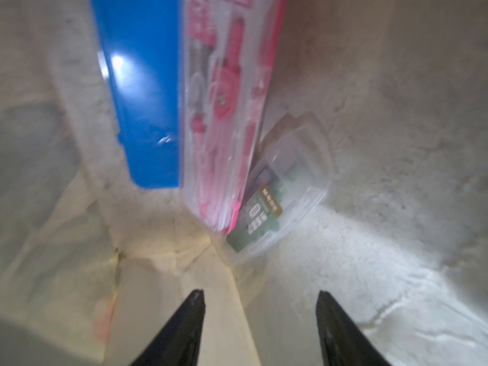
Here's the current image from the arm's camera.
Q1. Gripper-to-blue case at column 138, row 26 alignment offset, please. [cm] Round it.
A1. 7 centimetres to the left; 11 centimetres up

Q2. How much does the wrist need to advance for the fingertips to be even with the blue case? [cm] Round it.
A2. 7 centimetres

